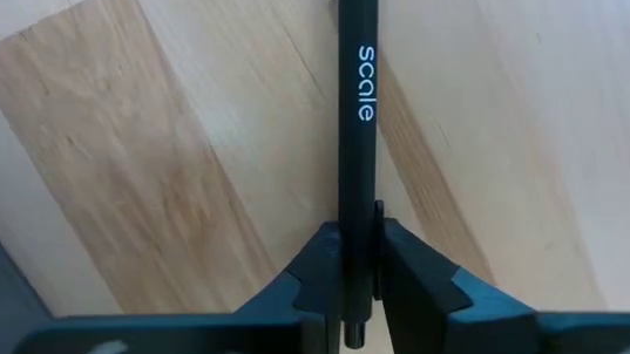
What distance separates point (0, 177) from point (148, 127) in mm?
42
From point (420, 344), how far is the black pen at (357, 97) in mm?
58
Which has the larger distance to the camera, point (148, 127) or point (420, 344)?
point (148, 127)
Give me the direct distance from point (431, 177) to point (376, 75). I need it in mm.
32
